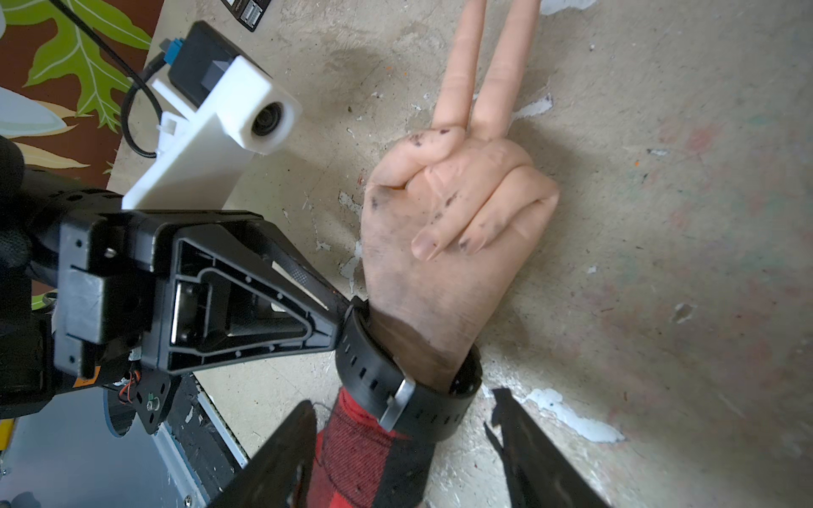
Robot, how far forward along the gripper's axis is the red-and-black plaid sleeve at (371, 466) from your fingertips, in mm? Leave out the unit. 7
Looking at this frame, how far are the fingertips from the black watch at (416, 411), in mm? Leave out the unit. 19
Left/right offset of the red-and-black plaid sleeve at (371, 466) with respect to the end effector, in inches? left by 0.6
